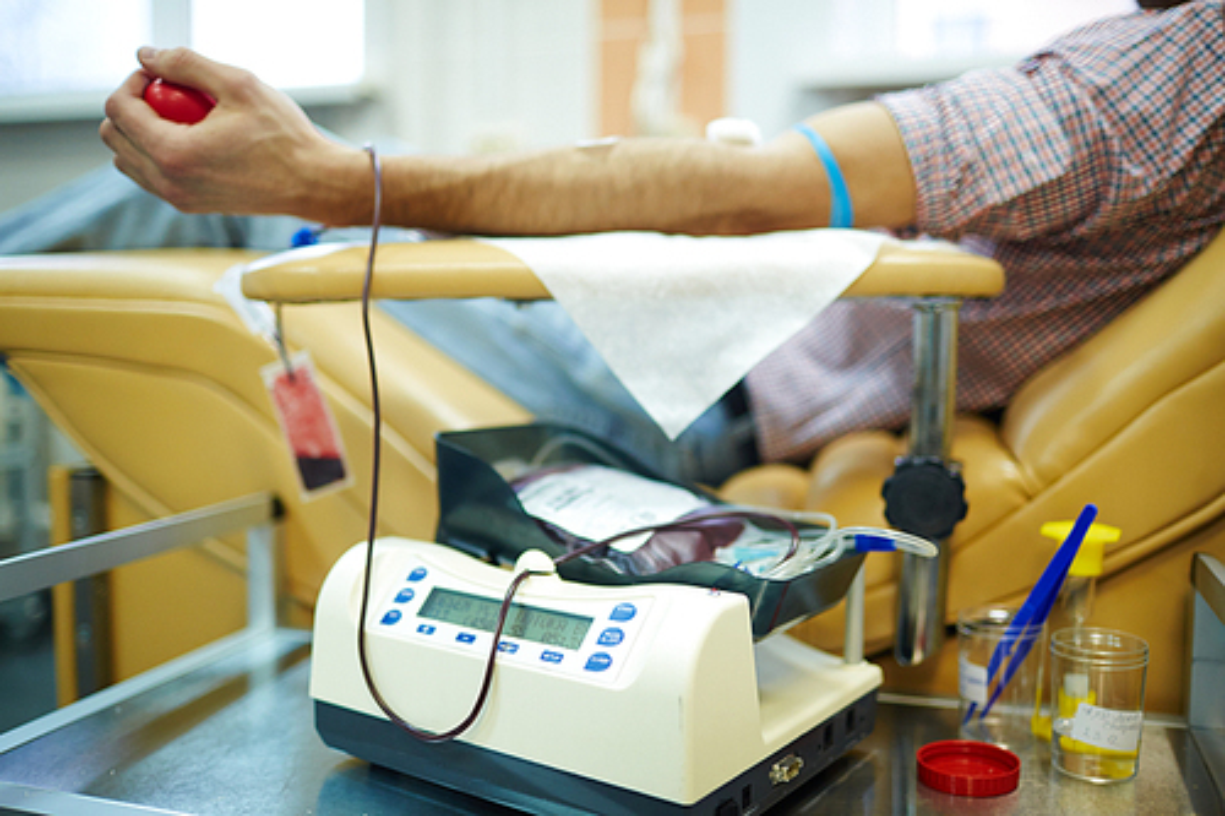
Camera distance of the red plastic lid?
744mm
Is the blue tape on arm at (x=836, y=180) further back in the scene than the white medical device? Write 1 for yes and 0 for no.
1
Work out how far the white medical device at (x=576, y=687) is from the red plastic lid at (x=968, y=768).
263mm
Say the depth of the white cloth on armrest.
751mm
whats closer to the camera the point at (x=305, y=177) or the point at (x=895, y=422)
The point at (x=305, y=177)
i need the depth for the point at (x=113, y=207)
1027mm
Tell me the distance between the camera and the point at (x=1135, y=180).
812mm
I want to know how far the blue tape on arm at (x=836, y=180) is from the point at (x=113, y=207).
585mm
